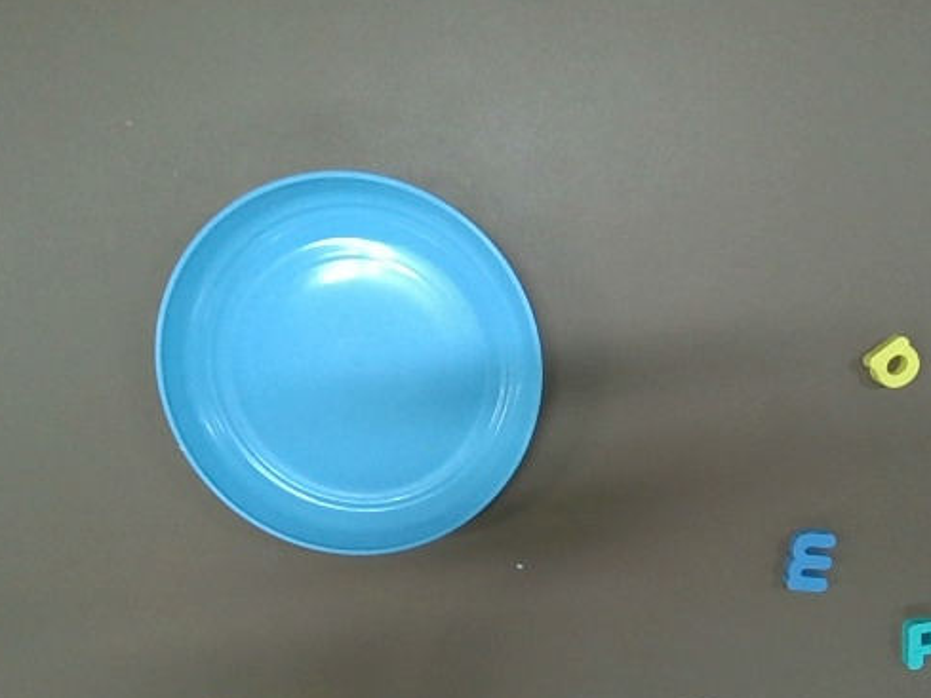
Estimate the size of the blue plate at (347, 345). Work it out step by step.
True size ≈ 19.6 cm
Edges: (157, 362), (539, 362)
Size in pixels = 539 - 157 = 382 px
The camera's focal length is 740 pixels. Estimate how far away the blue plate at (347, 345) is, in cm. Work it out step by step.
Depth = focal length × true size / size in pixels = 740 × 19.6 / 382 = 38.0 cm
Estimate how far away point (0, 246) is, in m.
0.382
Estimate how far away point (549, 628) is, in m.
0.441
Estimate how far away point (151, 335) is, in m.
0.395
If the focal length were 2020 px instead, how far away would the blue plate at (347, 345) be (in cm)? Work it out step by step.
Depth = focal length × true size / size in pixels = 2020 × 19.6 / 382 = 103.6 cm
